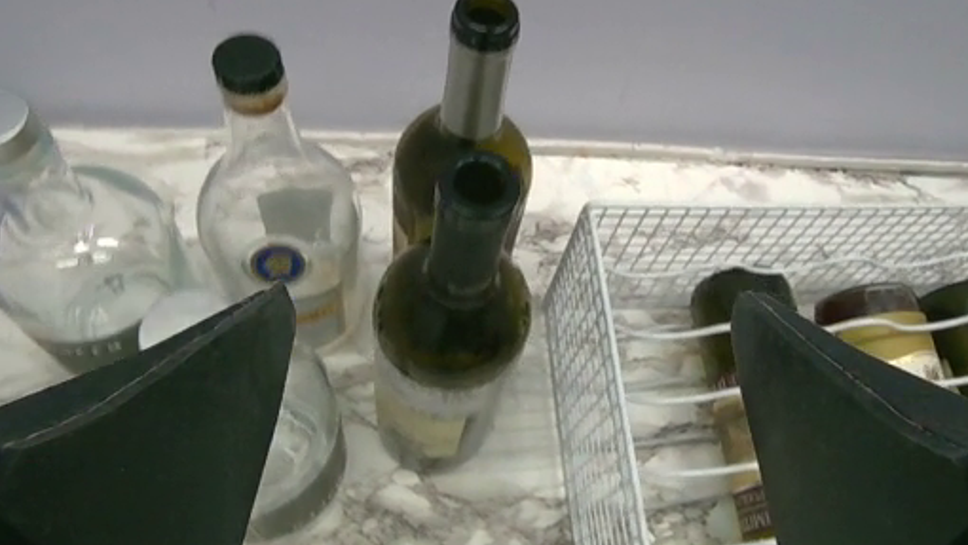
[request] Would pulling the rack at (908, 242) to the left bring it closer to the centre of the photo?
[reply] yes
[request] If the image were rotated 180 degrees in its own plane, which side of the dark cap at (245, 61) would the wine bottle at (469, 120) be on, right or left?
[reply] left
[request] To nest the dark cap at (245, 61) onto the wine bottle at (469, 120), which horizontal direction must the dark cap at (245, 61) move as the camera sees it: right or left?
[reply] right
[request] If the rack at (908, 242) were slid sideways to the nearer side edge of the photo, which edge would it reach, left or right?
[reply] right
